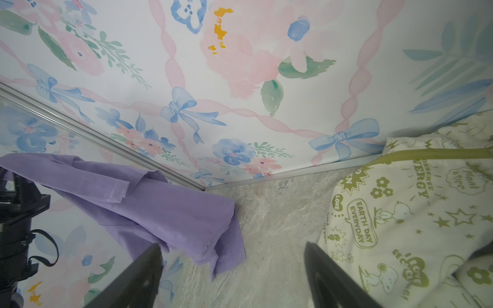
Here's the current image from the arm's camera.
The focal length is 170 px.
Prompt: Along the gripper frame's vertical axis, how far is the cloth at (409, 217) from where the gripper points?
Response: Down: 11.0 centimetres.

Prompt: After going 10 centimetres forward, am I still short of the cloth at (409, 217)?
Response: Yep.

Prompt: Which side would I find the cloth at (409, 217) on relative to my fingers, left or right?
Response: Right.

